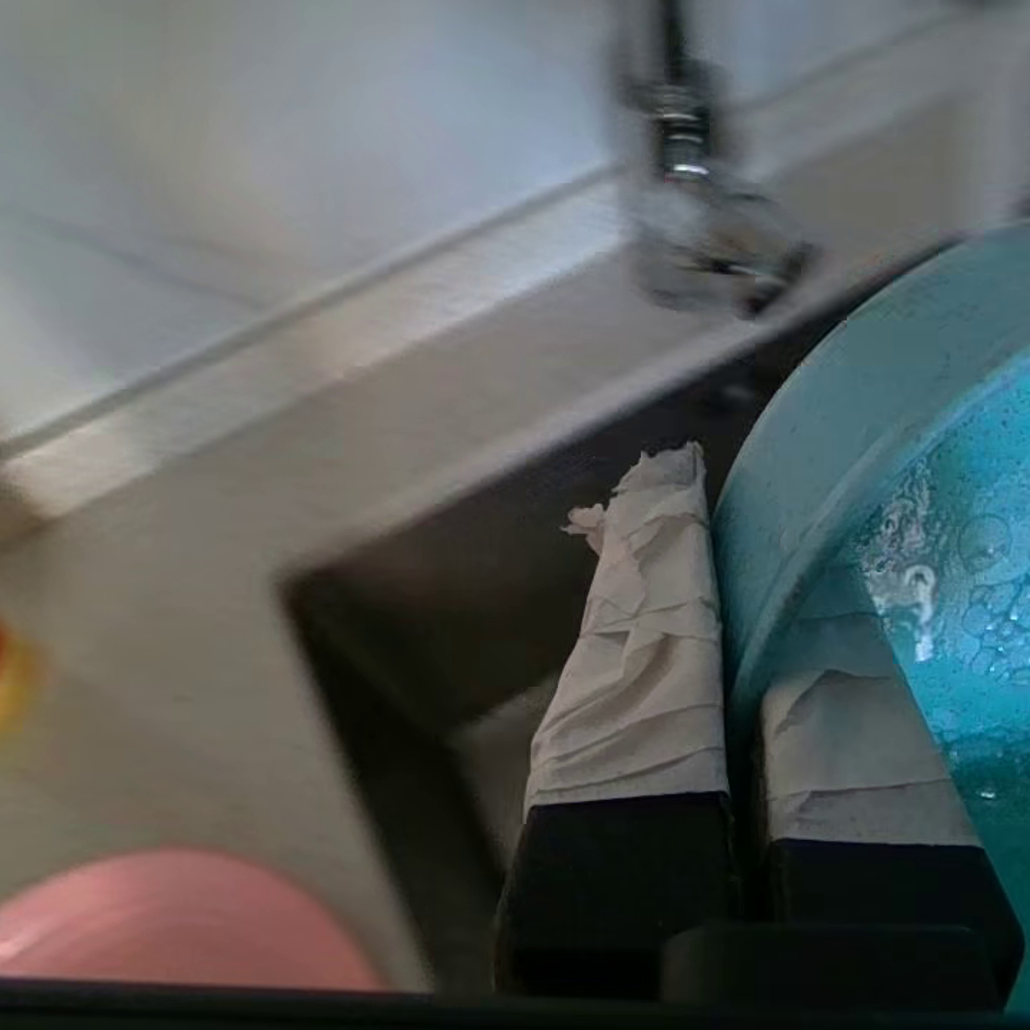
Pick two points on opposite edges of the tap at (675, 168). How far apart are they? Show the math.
Physical size ~ 12.7 cm
Opposite edges: (617, 60), (754, 315)
Size in the image = sqrt((754 - 617)**2 + (315 - 60)**2) = 289 px
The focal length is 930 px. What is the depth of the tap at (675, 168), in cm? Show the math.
Distance = focal length * physical size / size in the image = 930 * 12.7 / 289 = 40.9 cm
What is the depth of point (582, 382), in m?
0.465
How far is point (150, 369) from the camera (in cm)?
43.0
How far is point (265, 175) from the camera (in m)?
0.392
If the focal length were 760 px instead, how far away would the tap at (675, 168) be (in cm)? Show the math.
Distance = focal length * physical size / size in the image = 760 * 12.7 / 289 = 33.4 cm
